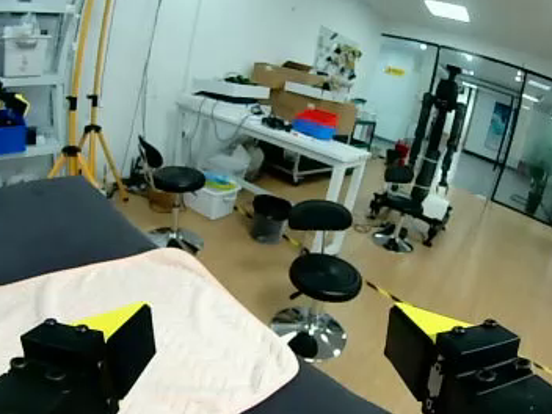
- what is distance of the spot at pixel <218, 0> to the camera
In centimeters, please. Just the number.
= 240
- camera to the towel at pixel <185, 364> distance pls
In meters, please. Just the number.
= 0.37
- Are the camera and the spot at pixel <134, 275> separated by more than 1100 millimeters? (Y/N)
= N
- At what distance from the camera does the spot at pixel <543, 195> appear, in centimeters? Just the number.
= 346
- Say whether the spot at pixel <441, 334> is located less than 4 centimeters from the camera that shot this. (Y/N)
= N
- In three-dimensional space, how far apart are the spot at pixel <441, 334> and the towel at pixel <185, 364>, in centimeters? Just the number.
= 36
